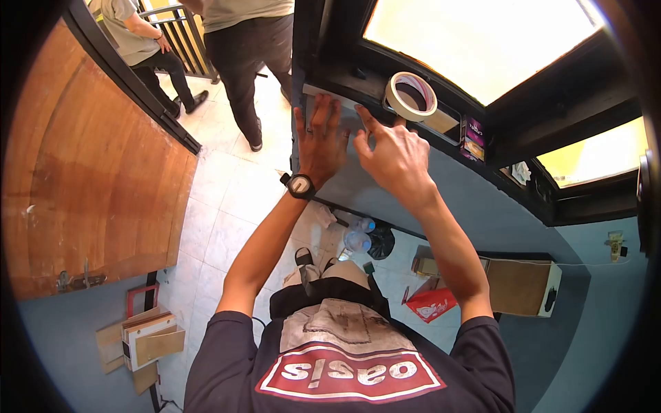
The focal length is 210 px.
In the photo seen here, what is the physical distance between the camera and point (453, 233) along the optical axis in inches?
10.72

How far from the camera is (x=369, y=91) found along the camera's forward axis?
33.1 centimetres

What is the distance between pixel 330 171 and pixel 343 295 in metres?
0.31

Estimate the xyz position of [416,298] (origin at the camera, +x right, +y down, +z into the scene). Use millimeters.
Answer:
(618, 673, 1323)

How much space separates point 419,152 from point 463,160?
0.558 feet

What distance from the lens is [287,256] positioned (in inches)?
52.94

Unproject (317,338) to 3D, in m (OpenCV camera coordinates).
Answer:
(-0.016, 0.184, 0.251)

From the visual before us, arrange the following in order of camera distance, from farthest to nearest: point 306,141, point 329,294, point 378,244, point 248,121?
point 378,244
point 248,121
point 329,294
point 306,141

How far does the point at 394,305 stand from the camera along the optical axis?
1.43m

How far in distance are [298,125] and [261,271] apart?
289mm

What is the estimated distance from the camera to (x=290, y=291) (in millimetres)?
540

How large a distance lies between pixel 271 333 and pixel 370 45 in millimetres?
528

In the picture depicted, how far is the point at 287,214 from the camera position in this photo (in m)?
0.39

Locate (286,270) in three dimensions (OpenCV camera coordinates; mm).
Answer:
(-285, 438, 1341)

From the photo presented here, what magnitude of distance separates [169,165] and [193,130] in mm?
605

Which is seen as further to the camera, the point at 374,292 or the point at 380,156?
the point at 374,292

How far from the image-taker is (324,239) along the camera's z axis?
1.42 m

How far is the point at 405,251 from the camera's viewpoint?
1.46 meters

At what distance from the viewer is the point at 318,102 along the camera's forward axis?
349mm

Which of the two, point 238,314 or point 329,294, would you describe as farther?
point 329,294

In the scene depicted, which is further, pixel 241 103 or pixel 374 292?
pixel 241 103

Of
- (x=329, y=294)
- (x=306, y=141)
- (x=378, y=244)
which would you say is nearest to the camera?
(x=306, y=141)

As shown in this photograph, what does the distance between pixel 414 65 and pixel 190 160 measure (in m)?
1.45
